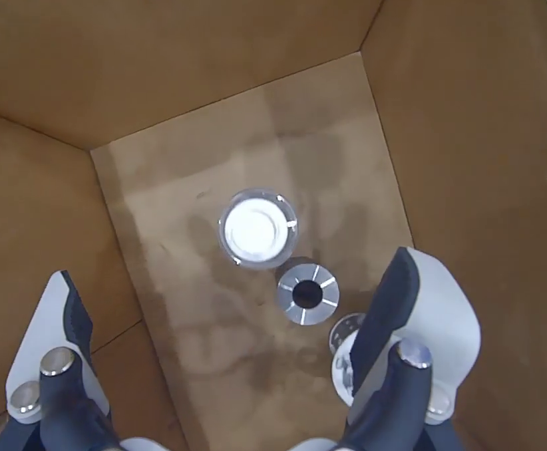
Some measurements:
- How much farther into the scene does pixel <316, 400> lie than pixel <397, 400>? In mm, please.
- 182mm.
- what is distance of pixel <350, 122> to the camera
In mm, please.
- 246mm.
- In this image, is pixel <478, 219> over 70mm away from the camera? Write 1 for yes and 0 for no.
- 1
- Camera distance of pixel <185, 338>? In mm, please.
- 252mm.
